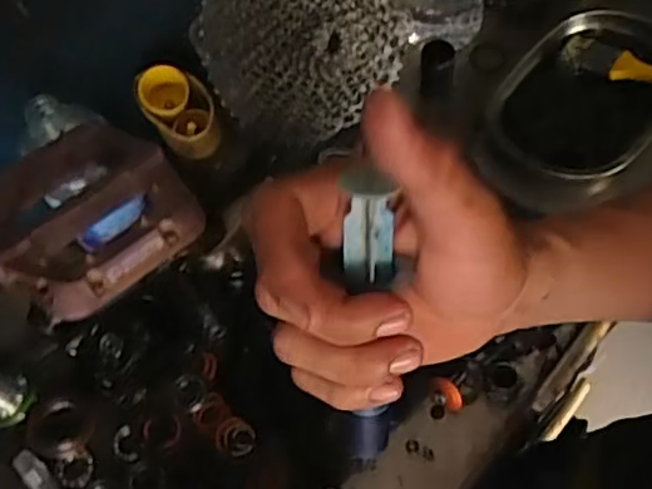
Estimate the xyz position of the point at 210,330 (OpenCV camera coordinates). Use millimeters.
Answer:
(-96, 73, 624)

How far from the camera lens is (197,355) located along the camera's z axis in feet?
2.036

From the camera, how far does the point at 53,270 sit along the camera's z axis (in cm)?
35.1

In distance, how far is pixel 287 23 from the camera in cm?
64.0

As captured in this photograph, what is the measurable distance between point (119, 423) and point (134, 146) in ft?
0.888

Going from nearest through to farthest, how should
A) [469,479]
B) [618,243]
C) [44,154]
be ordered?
[618,243] < [44,154] < [469,479]

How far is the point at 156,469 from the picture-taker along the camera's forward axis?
0.571 metres

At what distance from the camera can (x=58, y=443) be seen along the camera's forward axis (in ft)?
1.927

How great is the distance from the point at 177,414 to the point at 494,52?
48.1 centimetres

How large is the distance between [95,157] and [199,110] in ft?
0.887

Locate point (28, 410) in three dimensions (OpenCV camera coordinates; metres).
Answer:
(-0.234, 0.132, 0.599)

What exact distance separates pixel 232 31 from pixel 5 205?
0.312 meters

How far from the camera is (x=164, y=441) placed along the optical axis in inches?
22.91

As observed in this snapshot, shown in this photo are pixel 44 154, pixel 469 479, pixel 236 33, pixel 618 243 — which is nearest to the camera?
pixel 618 243

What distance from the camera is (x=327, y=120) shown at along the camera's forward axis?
0.709m

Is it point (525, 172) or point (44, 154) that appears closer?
point (44, 154)

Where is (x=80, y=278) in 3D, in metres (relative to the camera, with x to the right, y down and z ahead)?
(-0.111, 0.016, 0.346)

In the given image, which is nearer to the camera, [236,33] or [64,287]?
[64,287]

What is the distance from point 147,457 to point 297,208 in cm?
39.0

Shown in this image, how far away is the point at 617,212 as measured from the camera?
1.153 feet

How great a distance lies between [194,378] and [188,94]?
248 mm

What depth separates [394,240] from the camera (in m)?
0.273

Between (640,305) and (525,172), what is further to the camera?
(525,172)
